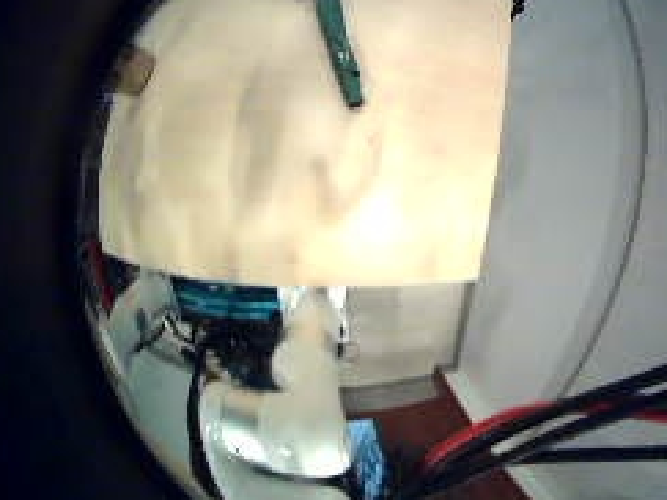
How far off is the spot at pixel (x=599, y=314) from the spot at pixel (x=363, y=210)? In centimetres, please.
About 80.4 centimeters.

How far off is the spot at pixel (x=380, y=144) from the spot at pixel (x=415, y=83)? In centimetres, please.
About 13.0 centimeters.

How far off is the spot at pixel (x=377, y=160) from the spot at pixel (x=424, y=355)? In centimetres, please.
About 147.6 centimeters.

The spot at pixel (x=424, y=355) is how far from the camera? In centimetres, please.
About 134.4 centimeters.

